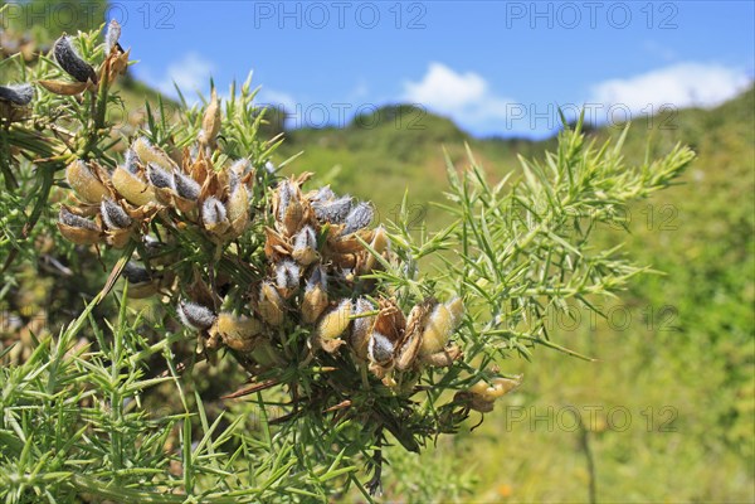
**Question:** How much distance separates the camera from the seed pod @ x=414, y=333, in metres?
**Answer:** 0.256 m

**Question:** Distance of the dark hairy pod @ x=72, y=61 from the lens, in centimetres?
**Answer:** 27.9 cm

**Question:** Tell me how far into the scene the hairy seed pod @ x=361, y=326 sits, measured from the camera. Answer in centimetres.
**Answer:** 26.0 cm

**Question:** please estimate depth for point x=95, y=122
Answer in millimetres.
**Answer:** 288 mm

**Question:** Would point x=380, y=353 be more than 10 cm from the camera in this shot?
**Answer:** yep

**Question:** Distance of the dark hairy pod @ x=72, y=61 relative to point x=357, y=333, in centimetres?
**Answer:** 10.3 cm

